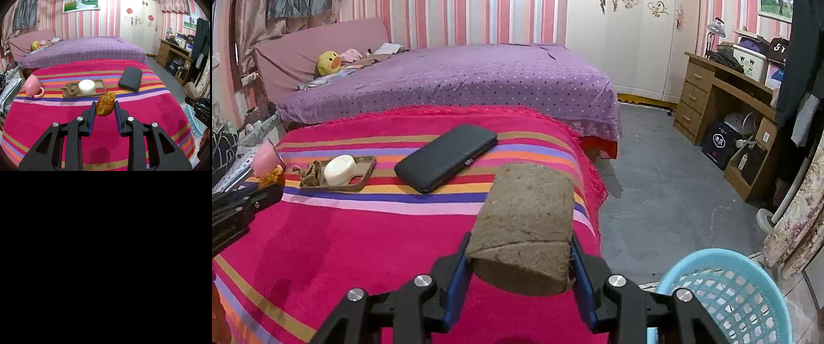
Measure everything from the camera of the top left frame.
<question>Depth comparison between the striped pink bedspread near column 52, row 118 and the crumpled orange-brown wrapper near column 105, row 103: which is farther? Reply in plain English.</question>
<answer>Measured from the camera, the farther of the striped pink bedspread near column 52, row 118 and the crumpled orange-brown wrapper near column 105, row 103 is the striped pink bedspread.</answer>
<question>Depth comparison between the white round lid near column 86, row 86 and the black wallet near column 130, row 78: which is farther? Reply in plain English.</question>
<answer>Measured from the camera, the farther of the white round lid near column 86, row 86 and the black wallet near column 130, row 78 is the black wallet.</answer>
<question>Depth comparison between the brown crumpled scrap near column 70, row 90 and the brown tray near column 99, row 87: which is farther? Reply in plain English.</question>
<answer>Measured from the camera, the farther of the brown crumpled scrap near column 70, row 90 and the brown tray near column 99, row 87 is the brown tray.</answer>
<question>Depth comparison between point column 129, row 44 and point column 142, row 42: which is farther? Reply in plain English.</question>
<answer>Measured from the camera, the farther of point column 129, row 44 and point column 142, row 42 is point column 142, row 42.</answer>
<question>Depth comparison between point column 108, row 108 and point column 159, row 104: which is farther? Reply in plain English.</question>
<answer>Measured from the camera, the farther of point column 108, row 108 and point column 159, row 104 is point column 159, row 104.</answer>
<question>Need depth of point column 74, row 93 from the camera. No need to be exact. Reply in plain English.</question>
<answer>The camera is separated from point column 74, row 93 by 23 centimeters.</answer>
